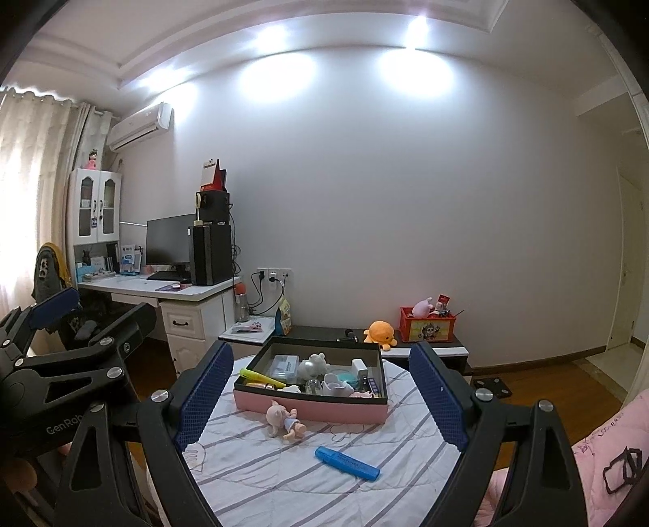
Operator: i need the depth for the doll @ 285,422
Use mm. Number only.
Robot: 360
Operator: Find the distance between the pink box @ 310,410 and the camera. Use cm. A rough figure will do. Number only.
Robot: 39
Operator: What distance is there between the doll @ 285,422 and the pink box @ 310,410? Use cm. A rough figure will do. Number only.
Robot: 5
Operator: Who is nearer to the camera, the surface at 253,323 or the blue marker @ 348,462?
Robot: blue marker @ 348,462
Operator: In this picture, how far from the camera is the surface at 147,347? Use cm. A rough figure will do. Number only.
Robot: 196
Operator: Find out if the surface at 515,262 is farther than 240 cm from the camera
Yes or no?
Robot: no
